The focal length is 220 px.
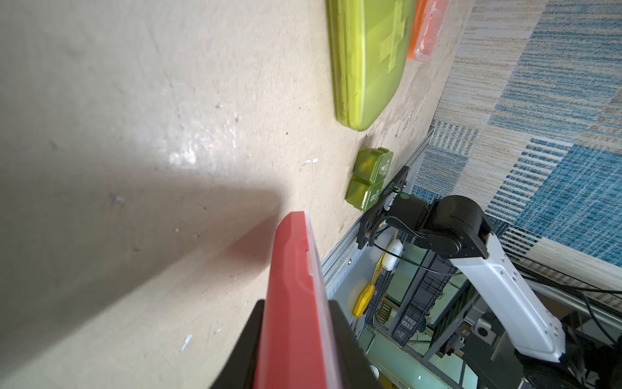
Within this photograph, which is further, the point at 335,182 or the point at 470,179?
the point at 470,179

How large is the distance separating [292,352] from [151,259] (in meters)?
0.060

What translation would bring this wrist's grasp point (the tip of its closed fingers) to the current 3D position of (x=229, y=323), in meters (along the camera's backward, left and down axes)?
(-0.045, 0.046, 0.031)

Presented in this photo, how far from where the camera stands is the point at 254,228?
125 millimetres

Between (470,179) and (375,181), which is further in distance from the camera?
(470,179)

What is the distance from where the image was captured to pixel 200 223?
93mm

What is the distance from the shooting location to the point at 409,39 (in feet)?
0.500

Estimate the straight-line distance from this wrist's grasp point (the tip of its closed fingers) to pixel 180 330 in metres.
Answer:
0.063

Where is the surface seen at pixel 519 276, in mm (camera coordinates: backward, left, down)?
(-347, -350, 131)

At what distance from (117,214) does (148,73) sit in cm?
4.1

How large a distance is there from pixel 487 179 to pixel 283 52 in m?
0.677

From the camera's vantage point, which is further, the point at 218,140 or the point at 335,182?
the point at 335,182

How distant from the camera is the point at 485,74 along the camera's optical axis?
48.0 cm

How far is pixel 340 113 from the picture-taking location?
0.147 meters

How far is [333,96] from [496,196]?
2.124 ft

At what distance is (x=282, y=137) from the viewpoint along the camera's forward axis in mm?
114

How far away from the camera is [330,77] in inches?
5.20

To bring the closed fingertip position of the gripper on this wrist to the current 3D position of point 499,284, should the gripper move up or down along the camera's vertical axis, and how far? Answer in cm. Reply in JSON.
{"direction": "down", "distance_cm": 8.4}

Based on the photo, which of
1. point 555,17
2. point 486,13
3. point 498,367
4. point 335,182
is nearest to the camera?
point 335,182

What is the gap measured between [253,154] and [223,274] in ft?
0.208

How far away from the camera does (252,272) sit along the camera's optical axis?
0.140 metres

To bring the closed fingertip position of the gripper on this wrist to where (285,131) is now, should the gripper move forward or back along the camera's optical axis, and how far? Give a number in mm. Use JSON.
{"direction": "forward", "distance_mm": 20}

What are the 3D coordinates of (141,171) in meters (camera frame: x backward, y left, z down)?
(-0.067, 0.049, -0.005)

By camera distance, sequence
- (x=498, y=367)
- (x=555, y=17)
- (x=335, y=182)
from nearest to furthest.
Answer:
1. (x=335, y=182)
2. (x=555, y=17)
3. (x=498, y=367)

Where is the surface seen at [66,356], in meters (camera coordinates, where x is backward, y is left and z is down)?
(-0.071, 0.077, 0.052)

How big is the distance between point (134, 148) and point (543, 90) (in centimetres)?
67.6

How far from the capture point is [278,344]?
68mm
